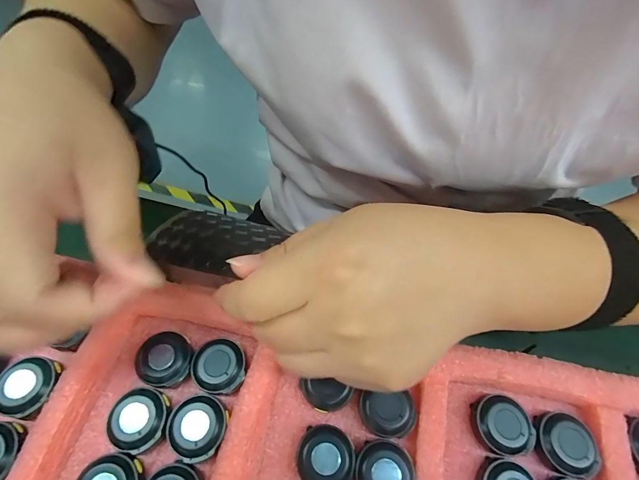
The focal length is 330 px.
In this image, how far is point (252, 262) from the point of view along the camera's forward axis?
0.488 feet

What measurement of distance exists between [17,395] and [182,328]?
3.31 inches

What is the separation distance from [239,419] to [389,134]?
18.4 centimetres

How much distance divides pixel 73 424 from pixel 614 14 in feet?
1.04

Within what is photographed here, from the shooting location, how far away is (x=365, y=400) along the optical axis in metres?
0.18

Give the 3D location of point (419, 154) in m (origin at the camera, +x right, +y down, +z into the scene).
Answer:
(0.063, -0.054, 0.211)

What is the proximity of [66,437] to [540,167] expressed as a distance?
0.29 metres

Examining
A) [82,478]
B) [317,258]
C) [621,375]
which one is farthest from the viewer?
[621,375]

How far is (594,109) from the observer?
16.7cm

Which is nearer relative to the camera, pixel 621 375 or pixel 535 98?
pixel 535 98

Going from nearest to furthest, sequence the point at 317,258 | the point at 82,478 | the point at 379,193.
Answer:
the point at 317,258, the point at 82,478, the point at 379,193

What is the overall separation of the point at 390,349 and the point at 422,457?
0.272 feet

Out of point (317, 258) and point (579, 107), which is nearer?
point (317, 258)

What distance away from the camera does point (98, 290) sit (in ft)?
0.44

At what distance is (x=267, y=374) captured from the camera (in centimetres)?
18.8

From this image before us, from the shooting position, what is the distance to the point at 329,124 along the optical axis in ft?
0.73

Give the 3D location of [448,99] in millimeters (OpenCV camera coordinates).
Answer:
(72, -78, 185)

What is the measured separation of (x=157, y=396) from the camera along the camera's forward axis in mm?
182

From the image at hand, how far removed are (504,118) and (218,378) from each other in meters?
0.21

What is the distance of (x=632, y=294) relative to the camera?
0.17m

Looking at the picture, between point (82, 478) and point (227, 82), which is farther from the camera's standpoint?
point (227, 82)

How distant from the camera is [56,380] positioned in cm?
18.1

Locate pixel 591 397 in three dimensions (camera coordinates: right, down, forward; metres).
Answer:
(0.153, 0.089, 0.188)
